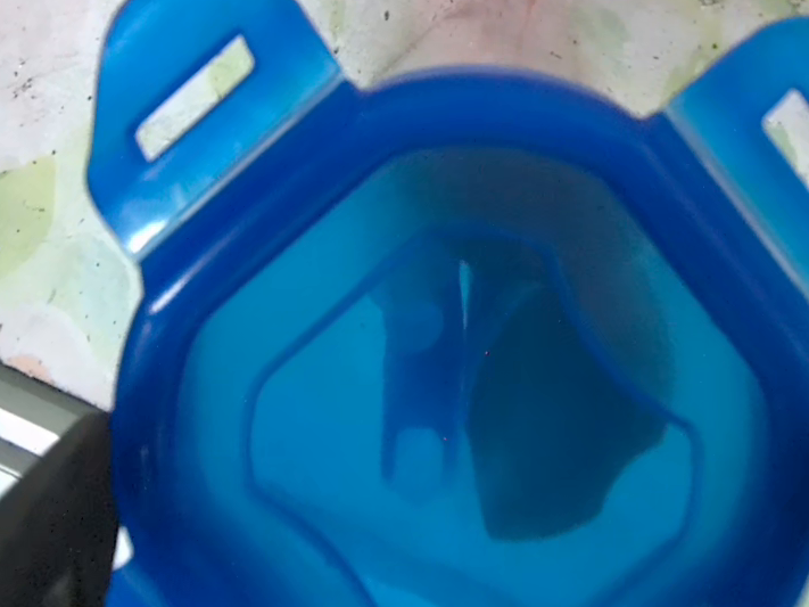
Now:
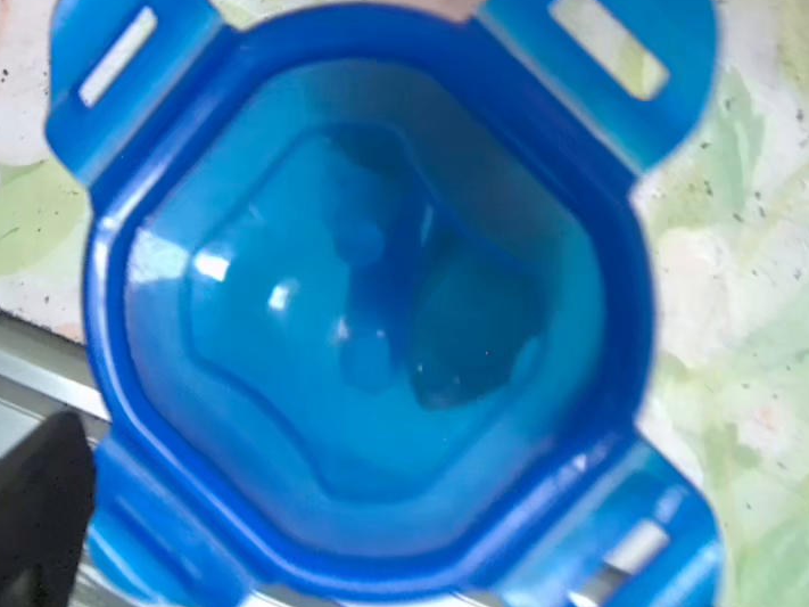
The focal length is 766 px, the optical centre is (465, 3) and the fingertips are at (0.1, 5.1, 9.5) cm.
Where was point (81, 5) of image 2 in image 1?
[149, 28]
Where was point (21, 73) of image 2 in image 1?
out of view
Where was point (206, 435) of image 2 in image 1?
[258, 581]
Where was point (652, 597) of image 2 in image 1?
out of view
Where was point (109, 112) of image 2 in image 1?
[179, 167]
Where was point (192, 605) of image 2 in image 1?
out of view
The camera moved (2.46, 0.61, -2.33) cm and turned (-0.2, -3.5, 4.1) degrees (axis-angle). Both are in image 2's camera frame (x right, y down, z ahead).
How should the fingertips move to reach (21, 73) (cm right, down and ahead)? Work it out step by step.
Same point in image 1: out of view, so can't triangulate
Estimated depth ≈ 26.3 cm
Right of the camera ≈ -15.2 cm
Down from the camera ≈ 2.2 cm
From the fingertips = (right, down, depth) - fingertips = (-15.2, 2.2, 26.3) - (0.1, 5.1, 9.5) = (-15.3, -2.9, 16.8) cm
Between the fingers? no
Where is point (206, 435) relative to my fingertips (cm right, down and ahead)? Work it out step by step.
Same point in image 1: (258, 581)
Lens distortion: small
With the camera's turn undone = (258, 581) rotated by (0.2, 3.5, -4.1) degrees = (349, 581)
Disparity in y = 581 - 435 = 146 px
Pixels from centre = 581 - 3 = 578 px
Depth = (focal length · move down - pixels from centre · move ahead) / disparity = (766 · 0.61 - 578 · (-2.33)) / 146 = (467.26 - (-1346.74)) / 146 = 1814 / 146 = 12.4 cm
Right of the camera ≈ -4.2 cm
Down from the camera ≈ 6.5 cm
From the fingertips = (right, down, depth) - fingertips = (-4.2, 6.5, 12.4) - (0.1, 5.1, 9.5) = (-4.3, 1.4, 2.9) cm
Between the fingers? no
